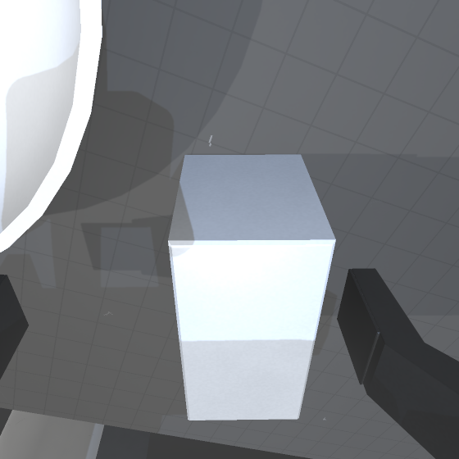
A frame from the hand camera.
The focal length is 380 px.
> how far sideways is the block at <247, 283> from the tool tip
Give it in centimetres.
1.6 centimetres right
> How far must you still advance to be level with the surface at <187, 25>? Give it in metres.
around 0.022 metres
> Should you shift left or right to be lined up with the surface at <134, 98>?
left
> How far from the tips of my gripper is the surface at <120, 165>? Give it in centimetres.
around 4.0 centimetres
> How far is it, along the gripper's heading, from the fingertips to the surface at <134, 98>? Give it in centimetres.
around 2.3 centimetres
